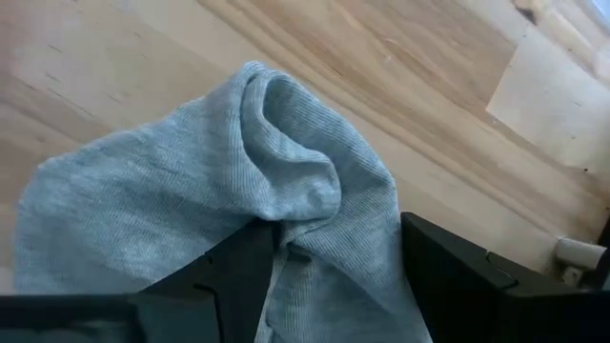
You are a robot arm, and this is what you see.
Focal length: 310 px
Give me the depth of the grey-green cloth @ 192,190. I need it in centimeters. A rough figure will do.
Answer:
The camera is separated from the grey-green cloth @ 192,190 by 9 centimeters.
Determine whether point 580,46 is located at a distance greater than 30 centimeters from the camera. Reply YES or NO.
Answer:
NO
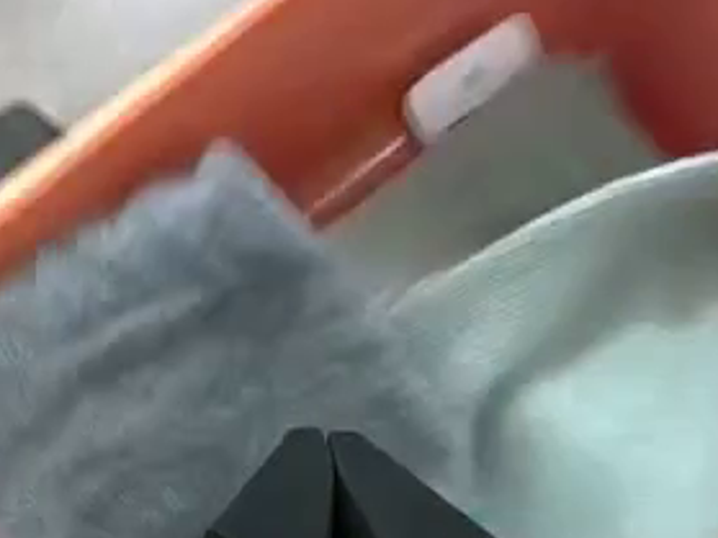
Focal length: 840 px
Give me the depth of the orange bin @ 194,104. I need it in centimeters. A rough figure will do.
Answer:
The camera is separated from the orange bin @ 194,104 by 14 centimeters.
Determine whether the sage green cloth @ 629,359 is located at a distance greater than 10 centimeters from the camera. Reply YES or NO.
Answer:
YES
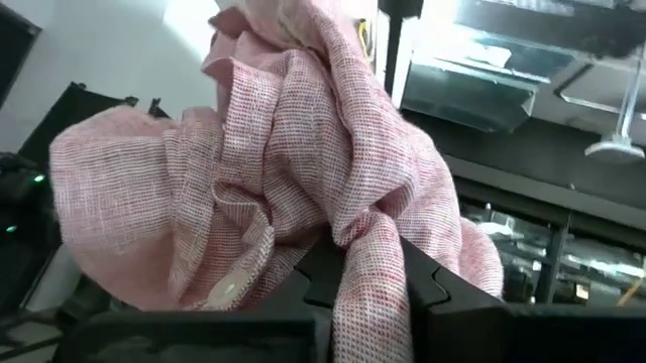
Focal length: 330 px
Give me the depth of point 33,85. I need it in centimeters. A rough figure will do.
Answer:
The camera is separated from point 33,85 by 322 centimeters.
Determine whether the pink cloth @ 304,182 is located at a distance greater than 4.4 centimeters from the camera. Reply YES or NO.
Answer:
YES
